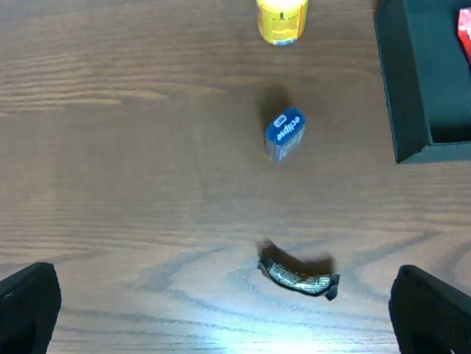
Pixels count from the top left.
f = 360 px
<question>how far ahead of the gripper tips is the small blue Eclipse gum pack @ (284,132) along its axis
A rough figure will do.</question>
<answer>24 cm ahead.</answer>
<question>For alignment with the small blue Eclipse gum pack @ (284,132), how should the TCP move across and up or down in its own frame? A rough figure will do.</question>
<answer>It's 6 cm right and 6 cm down.</answer>
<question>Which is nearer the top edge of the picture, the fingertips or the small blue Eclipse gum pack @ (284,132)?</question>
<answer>The small blue Eclipse gum pack @ (284,132) is nearer the top of the picture than the fingertips.</answer>
